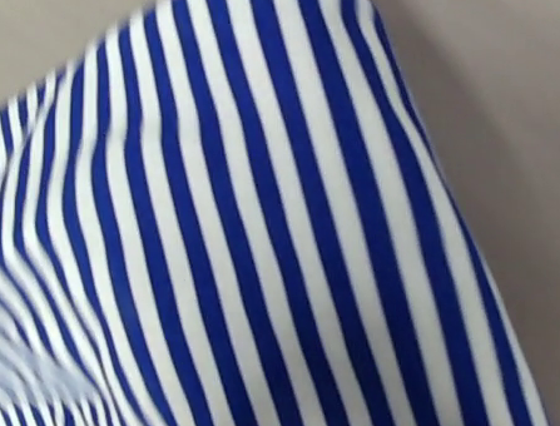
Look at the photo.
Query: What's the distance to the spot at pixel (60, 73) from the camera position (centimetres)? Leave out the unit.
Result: 14.8
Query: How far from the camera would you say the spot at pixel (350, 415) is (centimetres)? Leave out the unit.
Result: 9.7
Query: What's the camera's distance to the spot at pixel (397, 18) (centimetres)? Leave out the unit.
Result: 11.7
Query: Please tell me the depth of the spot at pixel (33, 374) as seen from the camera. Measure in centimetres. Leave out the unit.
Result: 14.2
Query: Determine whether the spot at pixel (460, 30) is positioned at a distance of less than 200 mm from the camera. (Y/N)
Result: Y
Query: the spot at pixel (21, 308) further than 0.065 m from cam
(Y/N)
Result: Y
